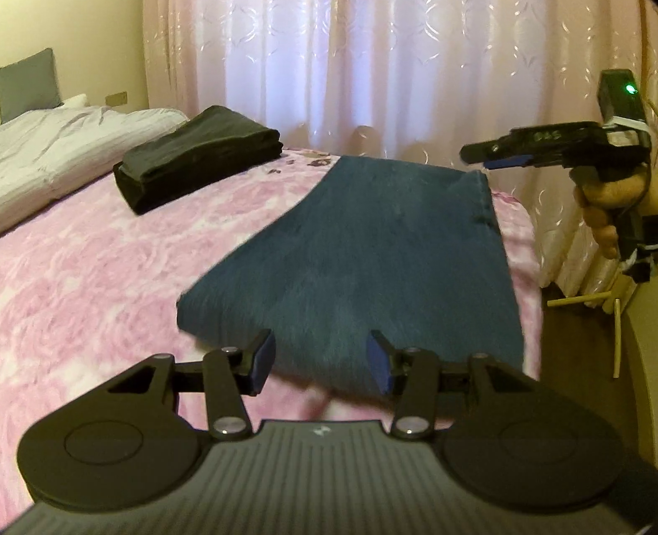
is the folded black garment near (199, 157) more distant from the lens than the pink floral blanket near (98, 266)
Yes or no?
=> yes
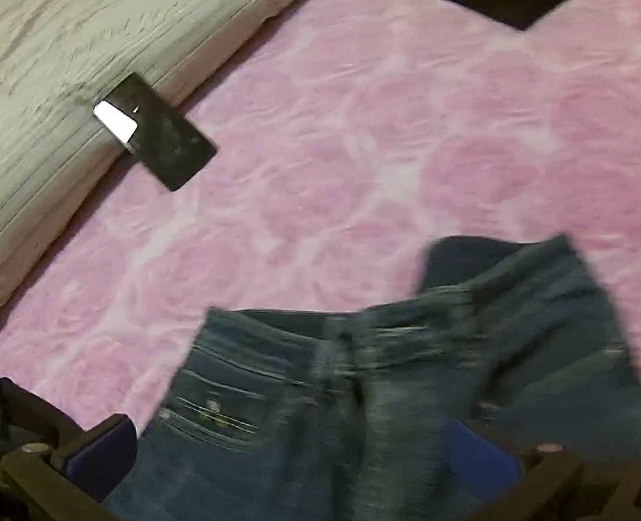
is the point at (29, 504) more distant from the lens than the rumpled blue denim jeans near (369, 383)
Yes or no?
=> no
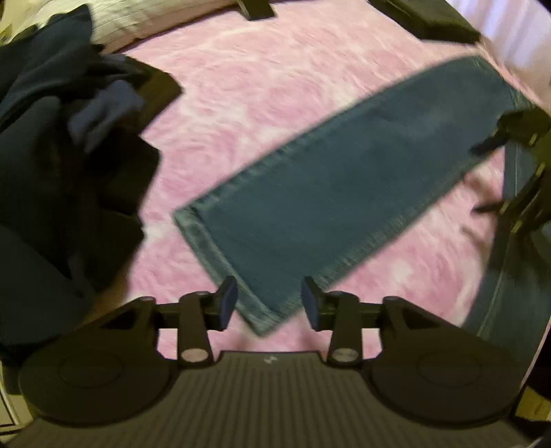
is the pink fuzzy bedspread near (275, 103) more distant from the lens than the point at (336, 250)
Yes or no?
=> yes
